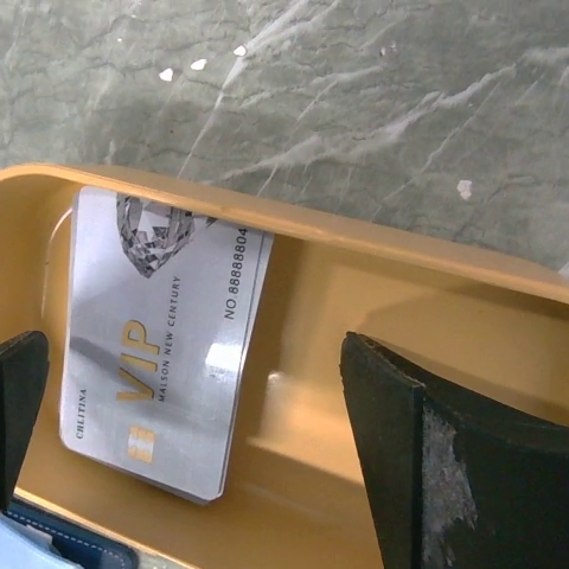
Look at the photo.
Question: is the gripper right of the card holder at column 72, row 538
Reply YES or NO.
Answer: YES.

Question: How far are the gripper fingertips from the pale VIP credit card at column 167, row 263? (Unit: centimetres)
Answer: 3

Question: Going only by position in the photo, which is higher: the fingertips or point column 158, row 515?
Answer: The fingertips.

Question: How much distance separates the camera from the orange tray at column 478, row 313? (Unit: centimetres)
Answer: 14

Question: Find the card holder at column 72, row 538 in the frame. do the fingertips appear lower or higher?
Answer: Higher.

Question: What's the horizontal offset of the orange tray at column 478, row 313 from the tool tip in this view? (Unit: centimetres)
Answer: right by 8

